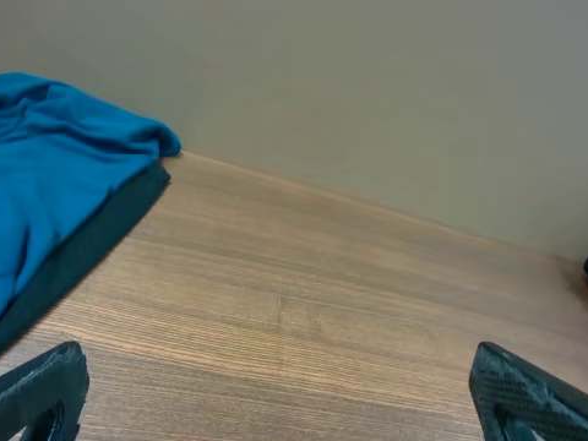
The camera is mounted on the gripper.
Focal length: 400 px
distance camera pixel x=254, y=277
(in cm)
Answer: 40.2 cm
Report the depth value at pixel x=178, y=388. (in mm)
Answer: 271 mm
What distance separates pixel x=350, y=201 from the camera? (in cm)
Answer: 64.9 cm
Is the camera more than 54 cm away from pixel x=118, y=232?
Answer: no
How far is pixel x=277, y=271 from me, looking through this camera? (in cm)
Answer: 42.3 cm
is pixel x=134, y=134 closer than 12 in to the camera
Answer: no
